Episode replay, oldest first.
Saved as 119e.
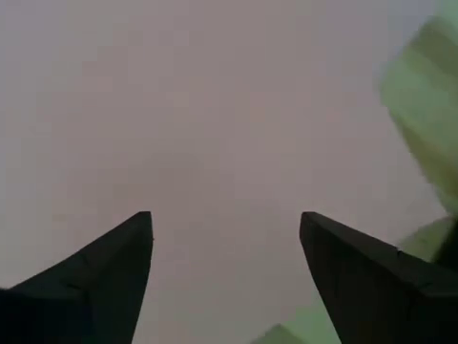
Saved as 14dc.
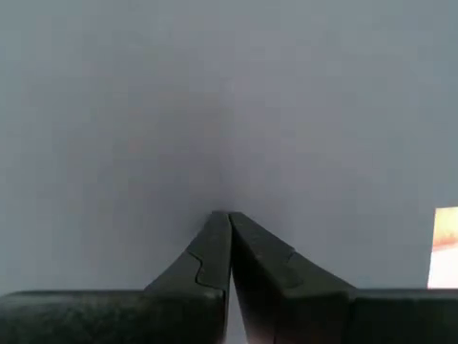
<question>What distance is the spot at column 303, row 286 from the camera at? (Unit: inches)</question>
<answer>about 2.4in</answer>
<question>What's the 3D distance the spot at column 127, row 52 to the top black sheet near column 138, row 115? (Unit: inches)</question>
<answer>about 0.7in</answer>
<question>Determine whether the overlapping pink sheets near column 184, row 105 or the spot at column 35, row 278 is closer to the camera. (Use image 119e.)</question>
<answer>the spot at column 35, row 278</answer>
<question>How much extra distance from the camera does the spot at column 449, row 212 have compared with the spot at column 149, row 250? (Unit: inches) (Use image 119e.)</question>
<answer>about 3.4in</answer>
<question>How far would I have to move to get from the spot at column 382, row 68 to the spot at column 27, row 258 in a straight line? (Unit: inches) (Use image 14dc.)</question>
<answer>about 5.2in</answer>
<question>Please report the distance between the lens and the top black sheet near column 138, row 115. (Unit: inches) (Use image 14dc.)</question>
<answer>about 3.7in</answer>
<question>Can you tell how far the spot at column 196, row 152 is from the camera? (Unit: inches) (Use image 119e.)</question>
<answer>about 6.1in</answer>
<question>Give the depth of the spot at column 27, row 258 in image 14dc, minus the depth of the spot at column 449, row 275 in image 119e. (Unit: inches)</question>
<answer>1.0in</answer>
